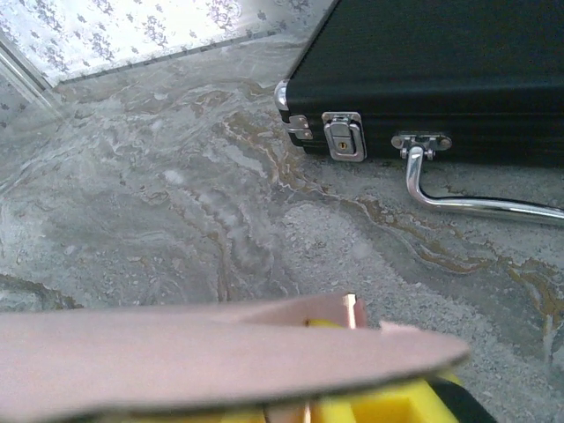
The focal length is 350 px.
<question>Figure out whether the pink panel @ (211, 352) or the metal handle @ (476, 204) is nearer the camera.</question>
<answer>Closer: the pink panel</answer>
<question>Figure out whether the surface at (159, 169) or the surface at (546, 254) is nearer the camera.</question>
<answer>Closer: the surface at (546, 254)</answer>
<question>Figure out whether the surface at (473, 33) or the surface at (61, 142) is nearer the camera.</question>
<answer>Closer: the surface at (473, 33)</answer>
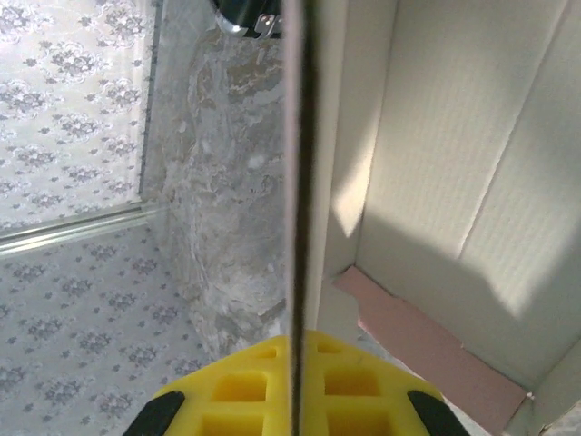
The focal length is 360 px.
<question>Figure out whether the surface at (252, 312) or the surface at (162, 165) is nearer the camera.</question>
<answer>Closer: the surface at (252, 312)</answer>
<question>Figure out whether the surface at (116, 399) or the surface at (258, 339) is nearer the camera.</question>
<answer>Closer: the surface at (258, 339)</answer>
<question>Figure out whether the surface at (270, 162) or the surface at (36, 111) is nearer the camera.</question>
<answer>Closer: the surface at (270, 162)</answer>
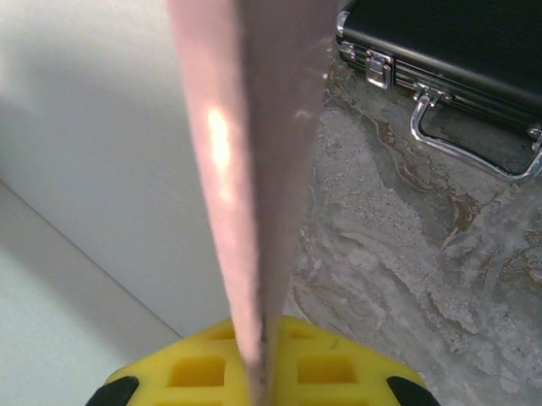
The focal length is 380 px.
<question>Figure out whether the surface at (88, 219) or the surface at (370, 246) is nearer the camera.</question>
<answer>Closer: the surface at (88, 219)</answer>
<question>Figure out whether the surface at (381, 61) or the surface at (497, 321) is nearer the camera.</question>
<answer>Closer: the surface at (497, 321)</answer>
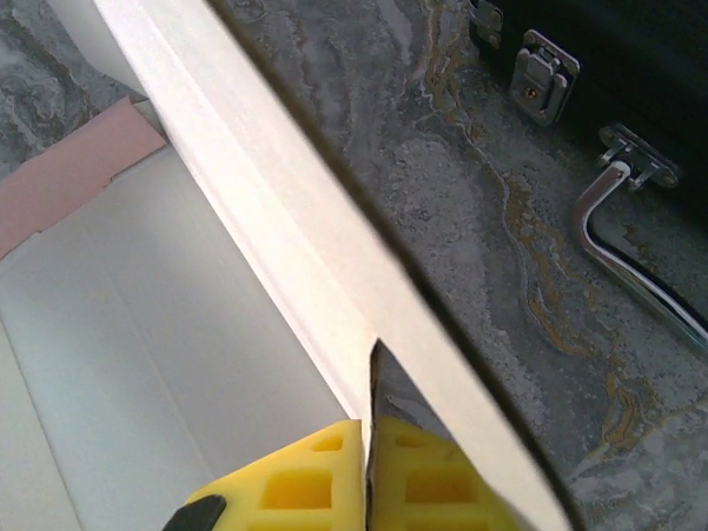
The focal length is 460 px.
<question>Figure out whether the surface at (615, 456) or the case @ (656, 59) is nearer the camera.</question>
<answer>Closer: the case @ (656, 59)</answer>
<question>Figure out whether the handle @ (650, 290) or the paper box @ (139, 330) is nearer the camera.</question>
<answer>Closer: the handle</answer>
